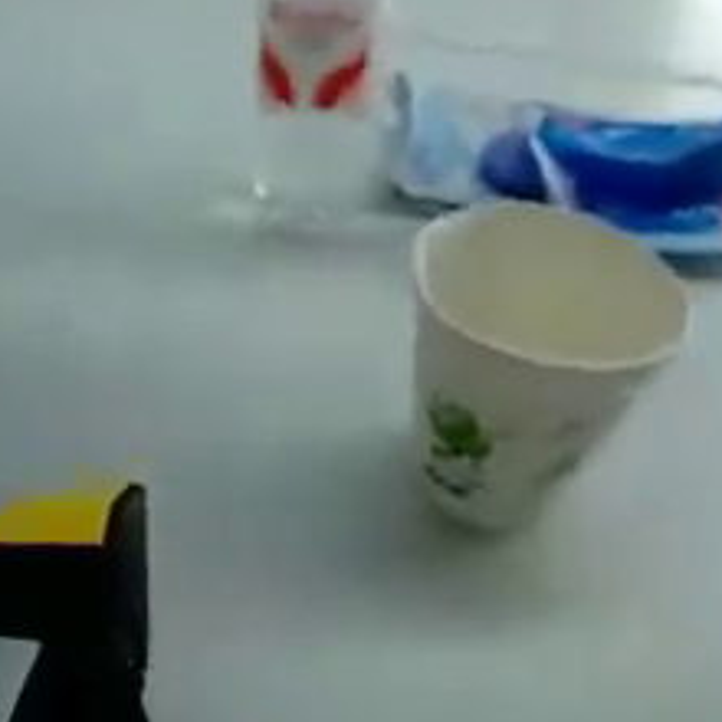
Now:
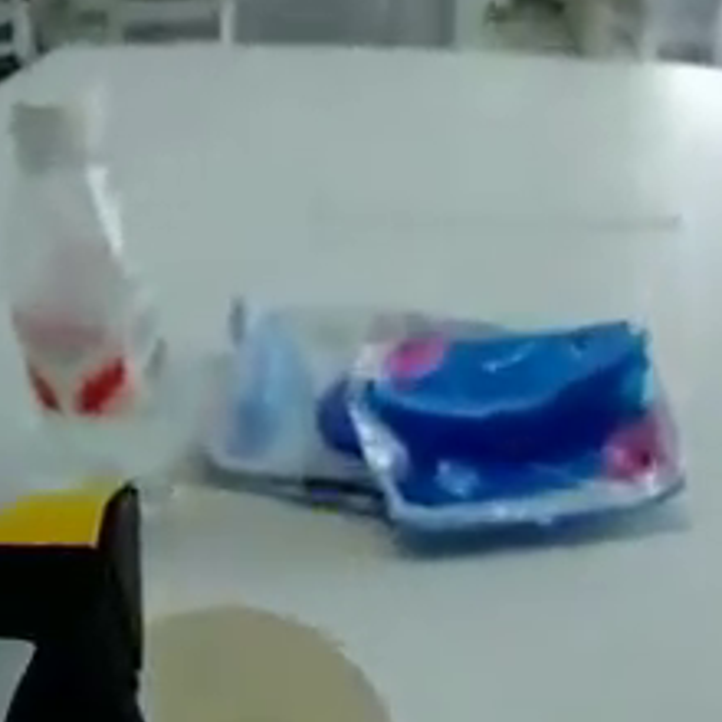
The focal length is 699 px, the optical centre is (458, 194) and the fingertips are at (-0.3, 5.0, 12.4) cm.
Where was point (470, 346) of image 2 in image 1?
[610, 119]
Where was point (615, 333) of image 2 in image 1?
out of view
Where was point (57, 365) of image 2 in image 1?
[303, 54]
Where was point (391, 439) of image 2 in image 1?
[561, 171]
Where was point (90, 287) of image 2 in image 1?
out of view
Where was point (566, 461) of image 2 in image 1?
[692, 210]
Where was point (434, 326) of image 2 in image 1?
[566, 113]
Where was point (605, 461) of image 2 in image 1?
out of view
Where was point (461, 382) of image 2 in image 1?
[602, 143]
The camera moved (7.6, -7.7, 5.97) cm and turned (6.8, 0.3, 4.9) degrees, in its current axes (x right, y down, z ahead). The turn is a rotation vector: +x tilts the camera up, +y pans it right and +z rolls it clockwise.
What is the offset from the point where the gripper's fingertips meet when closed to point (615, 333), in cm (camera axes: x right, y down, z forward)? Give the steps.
Match in image 1: out of view, so can't triangulate
Estimated depth: about 31.1 cm
Right of the camera: about 7.2 cm
Down from the camera: about 6.4 cm
From the fingertips = (right, down, depth) - fingertips = (7.2, 6.4, 31.1) - (-0.3, 5.0, 12.4) = (7.5, 1.4, 18.7) cm
If I closed now, would that point be between the fingertips? no
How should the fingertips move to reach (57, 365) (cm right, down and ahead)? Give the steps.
Match in image 1: (303, 54)
Lens distortion: too large to triangulate
Estimated depth: about 21.0 cm
Right of the camera: about -14.1 cm
Down from the camera: about 6.0 cm
From the fingertips = (right, down, depth) - fingertips = (-14.1, 6.0, 21.0) - (-0.3, 5.0, 12.4) = (-13.8, 1.0, 8.6) cm
If I closed now, would that point be between the fingertips? no
